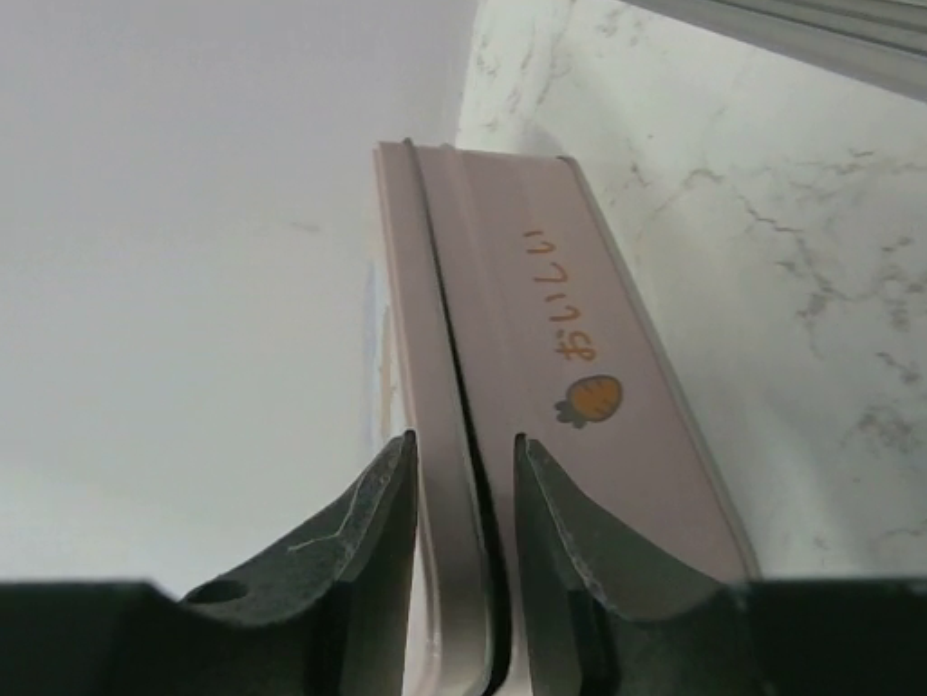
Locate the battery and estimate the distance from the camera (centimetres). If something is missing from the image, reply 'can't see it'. can't see it
Along the approach direction, how far is the carrot past the fingertips? If something is missing from the image, reply 'can't see it'. 3 cm ahead.
